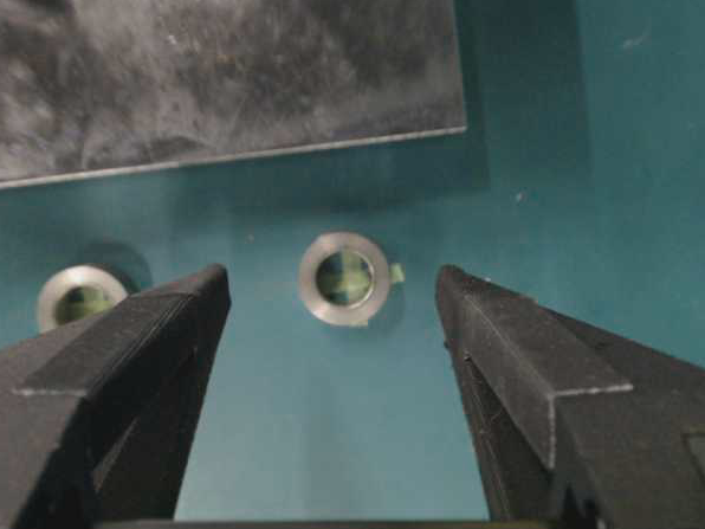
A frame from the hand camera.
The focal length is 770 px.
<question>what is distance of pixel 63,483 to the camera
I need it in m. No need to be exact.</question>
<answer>It's 0.08 metres away.</answer>
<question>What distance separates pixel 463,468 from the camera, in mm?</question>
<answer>Close to 217 millimetres.</answer>
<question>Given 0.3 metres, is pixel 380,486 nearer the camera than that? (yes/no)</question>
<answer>Yes</answer>
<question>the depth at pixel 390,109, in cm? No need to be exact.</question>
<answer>Its depth is about 18 centimetres.</answer>
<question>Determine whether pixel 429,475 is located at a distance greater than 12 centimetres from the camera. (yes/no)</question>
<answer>Yes</answer>
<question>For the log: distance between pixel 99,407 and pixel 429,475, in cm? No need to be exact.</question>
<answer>About 14 centimetres, straight-line.</answer>
